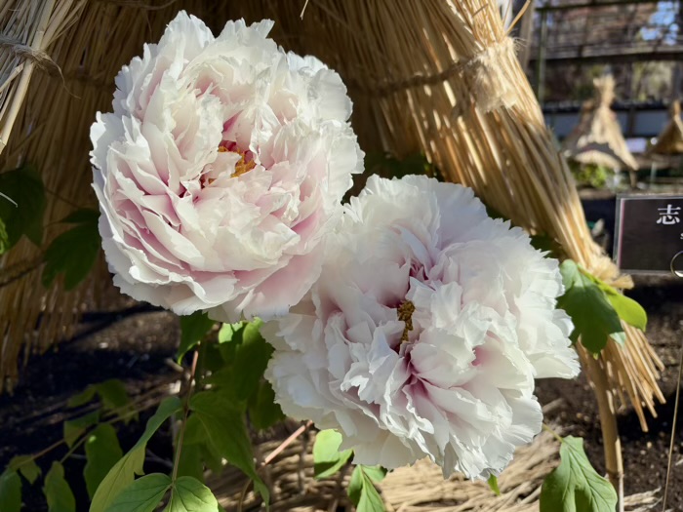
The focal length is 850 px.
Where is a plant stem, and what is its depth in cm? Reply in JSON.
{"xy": [184, 414], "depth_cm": 62.1}
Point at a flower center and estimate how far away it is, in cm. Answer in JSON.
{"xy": [406, 318], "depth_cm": 51.8}
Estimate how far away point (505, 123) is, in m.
0.687
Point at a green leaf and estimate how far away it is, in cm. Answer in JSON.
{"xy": [226, 437], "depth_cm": 62.3}
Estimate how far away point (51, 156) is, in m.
0.753
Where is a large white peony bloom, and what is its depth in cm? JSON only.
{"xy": [424, 332], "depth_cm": 49.5}
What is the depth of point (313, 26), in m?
0.808
